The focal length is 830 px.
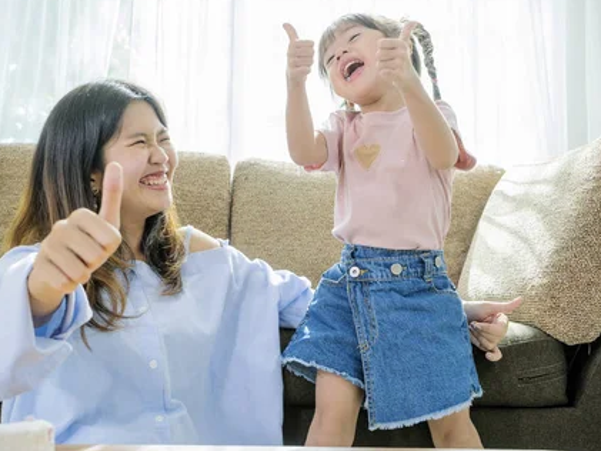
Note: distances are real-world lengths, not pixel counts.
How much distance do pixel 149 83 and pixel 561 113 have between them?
1.50 m

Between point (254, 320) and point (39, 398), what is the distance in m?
0.40

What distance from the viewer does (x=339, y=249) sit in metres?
2.32

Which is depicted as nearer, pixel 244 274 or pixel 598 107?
pixel 244 274

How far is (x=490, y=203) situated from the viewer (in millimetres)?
2291

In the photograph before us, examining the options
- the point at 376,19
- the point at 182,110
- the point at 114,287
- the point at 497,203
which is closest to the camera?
the point at 114,287

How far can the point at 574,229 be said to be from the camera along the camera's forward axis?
1.70m

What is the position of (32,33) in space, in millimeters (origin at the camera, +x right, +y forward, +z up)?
(-988, 3010, 707)

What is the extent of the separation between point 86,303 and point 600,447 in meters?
1.07

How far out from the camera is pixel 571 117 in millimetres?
3037

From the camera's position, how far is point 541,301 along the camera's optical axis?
1.69 meters

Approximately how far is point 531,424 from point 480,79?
66.2 inches

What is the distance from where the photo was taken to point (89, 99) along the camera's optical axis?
1.48m

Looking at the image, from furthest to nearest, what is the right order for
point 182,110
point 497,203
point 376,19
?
point 182,110 > point 497,203 > point 376,19

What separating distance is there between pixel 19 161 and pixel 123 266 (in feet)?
4.11

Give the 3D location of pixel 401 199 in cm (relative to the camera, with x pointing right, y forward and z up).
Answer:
(18, 150, 5)

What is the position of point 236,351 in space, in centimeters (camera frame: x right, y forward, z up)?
(-11, 147, -22)

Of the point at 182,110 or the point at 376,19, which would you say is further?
the point at 182,110

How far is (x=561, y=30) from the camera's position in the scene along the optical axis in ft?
10.0

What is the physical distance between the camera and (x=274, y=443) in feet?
4.66

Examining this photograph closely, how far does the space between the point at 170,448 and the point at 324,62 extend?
0.97m

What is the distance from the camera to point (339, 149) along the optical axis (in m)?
1.63

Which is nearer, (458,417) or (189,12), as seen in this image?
(458,417)
